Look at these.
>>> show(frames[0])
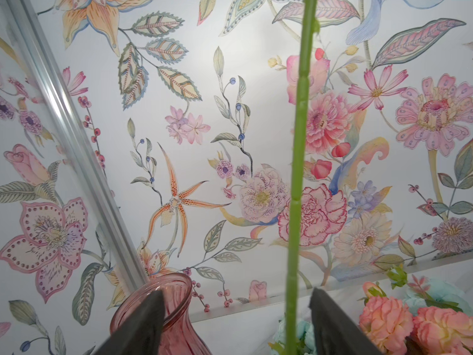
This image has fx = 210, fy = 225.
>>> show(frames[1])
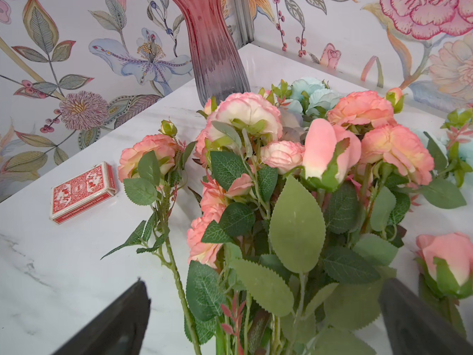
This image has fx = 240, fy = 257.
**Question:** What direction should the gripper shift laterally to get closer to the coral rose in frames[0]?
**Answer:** Right.

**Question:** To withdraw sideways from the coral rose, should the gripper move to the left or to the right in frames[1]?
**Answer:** Left.

